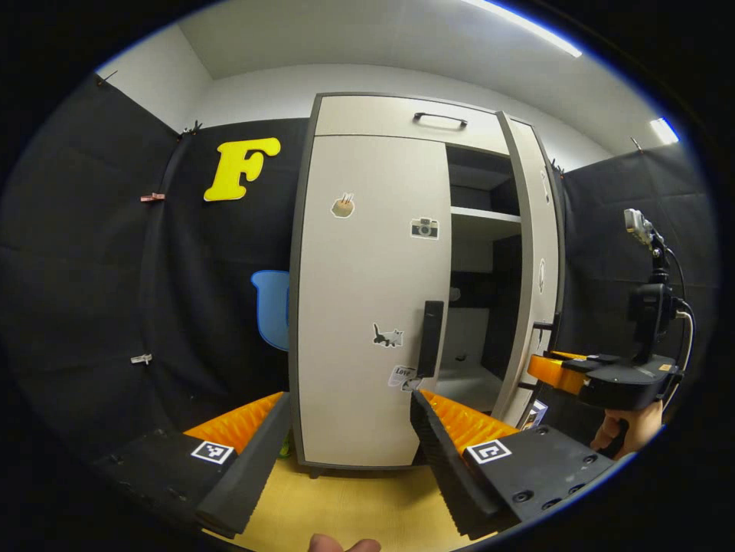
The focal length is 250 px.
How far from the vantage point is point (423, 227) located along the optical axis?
41.4 cm

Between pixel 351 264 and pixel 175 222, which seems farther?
pixel 175 222

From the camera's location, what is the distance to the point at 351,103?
1.379 feet

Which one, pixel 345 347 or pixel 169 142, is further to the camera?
pixel 169 142

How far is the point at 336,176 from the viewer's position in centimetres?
41.3

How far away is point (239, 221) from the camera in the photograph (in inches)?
30.79

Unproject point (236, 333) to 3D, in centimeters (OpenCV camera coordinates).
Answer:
(-48.2, 24.3, 78.7)

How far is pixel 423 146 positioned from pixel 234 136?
0.864 metres

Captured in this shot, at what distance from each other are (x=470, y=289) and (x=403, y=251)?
0.426 metres

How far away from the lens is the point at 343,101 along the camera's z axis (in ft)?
1.378

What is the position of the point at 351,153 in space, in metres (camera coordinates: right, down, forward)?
(-0.027, -0.265, 0.415)

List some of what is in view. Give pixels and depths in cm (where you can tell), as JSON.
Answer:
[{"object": "handle", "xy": [440, 119], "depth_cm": 42.0}, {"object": "cat sticker", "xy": [387, 336], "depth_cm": 41.4}, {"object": "pale wooden floor", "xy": [351, 498]}, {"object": "white shelf", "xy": [485, 216], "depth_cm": 45.4}, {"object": "shoe cabinet", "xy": [389, 123], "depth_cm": 41.8}]

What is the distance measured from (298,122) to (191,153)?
513 mm

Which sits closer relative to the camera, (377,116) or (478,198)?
(377,116)

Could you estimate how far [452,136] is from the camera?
0.419 meters

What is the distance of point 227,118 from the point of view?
0.789m

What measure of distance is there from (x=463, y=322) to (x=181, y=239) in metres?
1.089

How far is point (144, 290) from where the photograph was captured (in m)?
0.685
